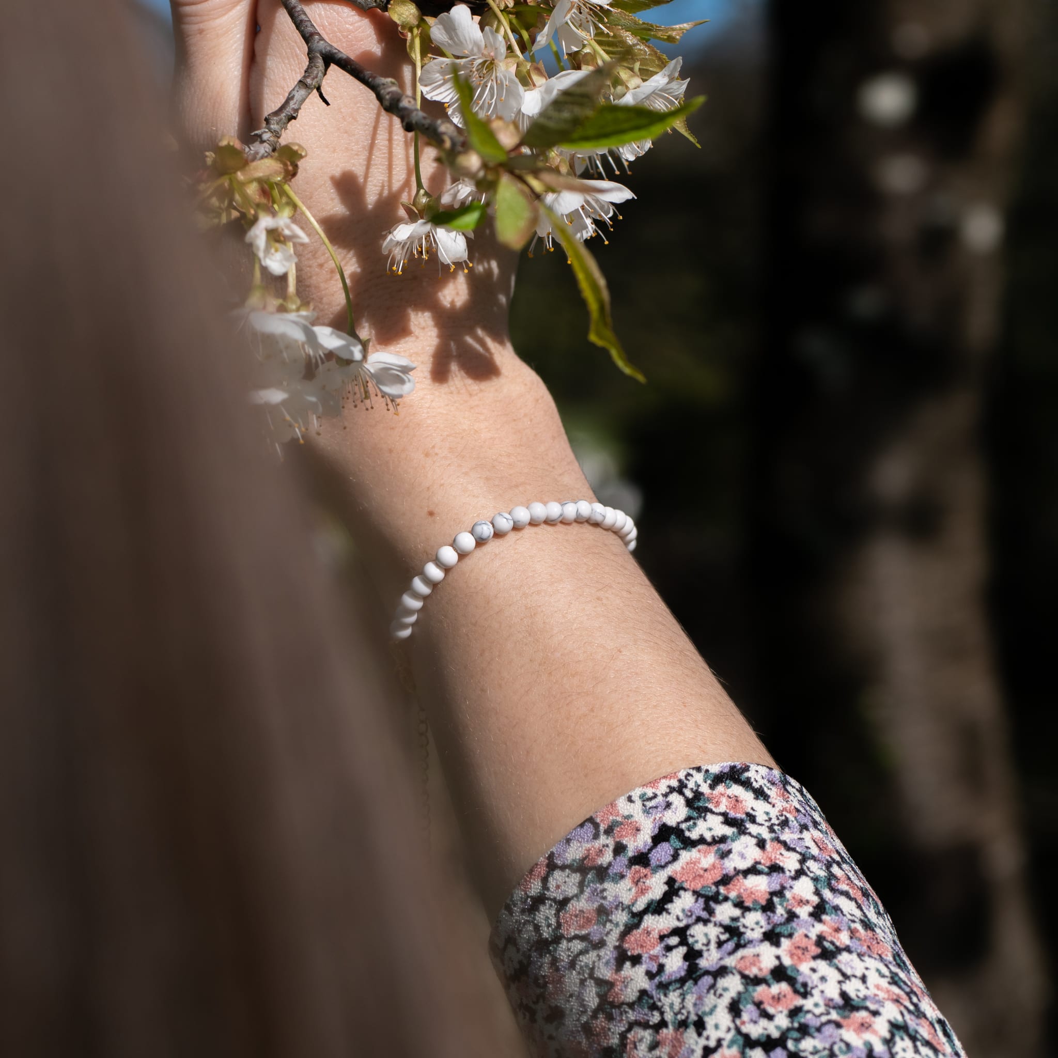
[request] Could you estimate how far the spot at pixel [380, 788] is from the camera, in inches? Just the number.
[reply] 10.3
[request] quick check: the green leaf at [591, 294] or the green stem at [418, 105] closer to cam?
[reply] green leaf
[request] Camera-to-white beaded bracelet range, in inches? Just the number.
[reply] 14.5
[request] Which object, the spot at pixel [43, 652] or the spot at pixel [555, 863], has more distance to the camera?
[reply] spot at pixel [555, 863]
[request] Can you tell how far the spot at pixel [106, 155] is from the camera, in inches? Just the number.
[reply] 10.1
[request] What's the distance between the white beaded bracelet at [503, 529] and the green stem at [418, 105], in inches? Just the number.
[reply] 4.2
